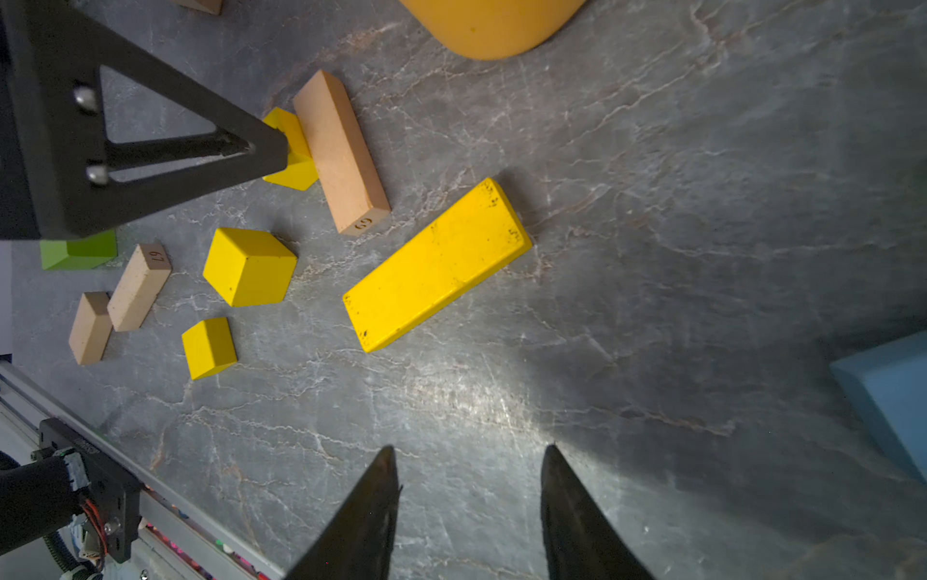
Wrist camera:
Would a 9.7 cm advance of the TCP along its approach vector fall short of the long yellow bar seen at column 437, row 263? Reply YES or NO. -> NO
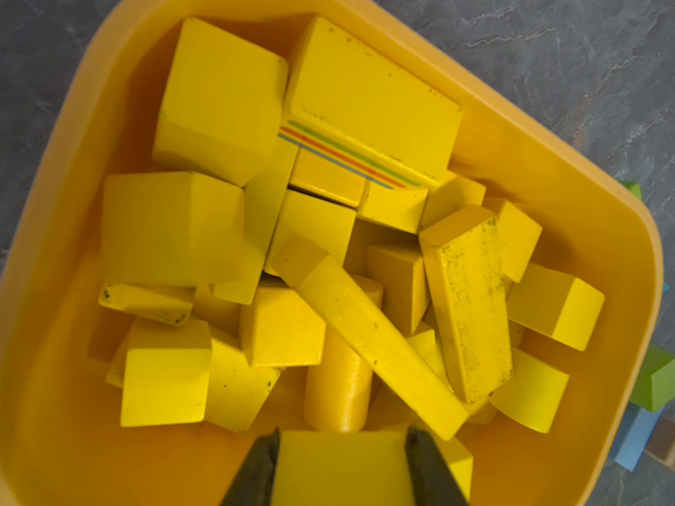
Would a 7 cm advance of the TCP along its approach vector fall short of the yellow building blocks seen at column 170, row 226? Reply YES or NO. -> NO
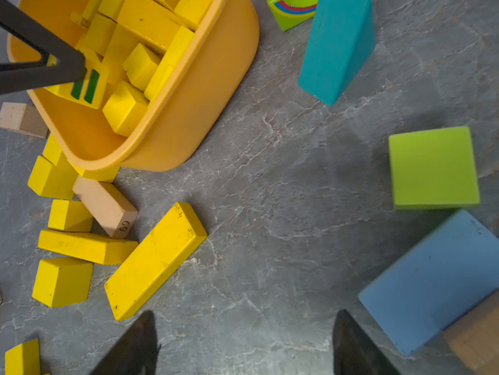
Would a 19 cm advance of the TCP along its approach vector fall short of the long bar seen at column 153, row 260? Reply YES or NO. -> NO
